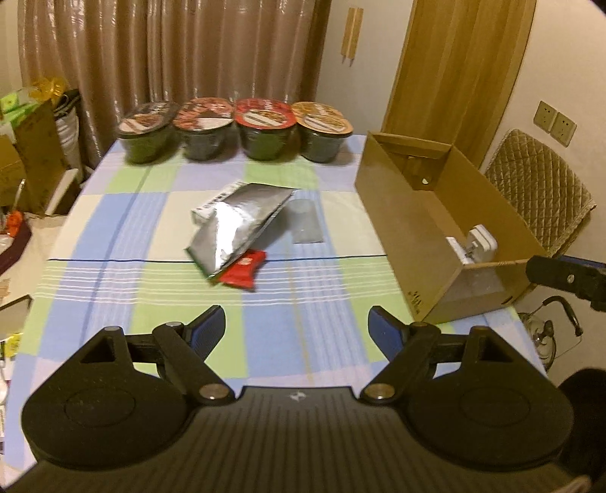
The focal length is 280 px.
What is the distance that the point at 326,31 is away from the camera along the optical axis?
3.679 ft

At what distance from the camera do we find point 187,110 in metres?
0.56

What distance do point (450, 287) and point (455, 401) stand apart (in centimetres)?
27.4

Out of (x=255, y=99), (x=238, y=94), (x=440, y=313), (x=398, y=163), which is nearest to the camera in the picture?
(x=440, y=313)

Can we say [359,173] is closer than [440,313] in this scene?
No

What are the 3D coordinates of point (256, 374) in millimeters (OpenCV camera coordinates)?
(-46, 146, 286)

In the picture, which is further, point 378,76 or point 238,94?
point 238,94

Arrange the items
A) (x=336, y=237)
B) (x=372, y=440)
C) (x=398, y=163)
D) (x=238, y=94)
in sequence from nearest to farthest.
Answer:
1. (x=372, y=440)
2. (x=336, y=237)
3. (x=398, y=163)
4. (x=238, y=94)

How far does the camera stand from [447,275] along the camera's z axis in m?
0.29

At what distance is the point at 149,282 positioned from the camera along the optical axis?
0.35 meters

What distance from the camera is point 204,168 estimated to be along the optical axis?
55.6 centimetres

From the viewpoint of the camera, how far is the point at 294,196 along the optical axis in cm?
52.3

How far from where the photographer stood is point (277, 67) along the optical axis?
4.255ft

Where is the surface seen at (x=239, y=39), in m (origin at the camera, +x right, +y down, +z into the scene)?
(-0.296, -1.031, 1.156)

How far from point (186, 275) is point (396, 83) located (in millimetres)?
717

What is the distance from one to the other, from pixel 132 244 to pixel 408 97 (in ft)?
2.57

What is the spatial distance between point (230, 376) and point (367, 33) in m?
1.04

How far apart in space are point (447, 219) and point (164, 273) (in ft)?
1.77

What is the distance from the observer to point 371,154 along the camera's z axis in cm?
47.7

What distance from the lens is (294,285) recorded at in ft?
1.26

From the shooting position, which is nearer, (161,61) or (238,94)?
(161,61)

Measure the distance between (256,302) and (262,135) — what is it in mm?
341

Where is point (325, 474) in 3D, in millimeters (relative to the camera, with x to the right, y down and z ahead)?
(5, 41, 37)
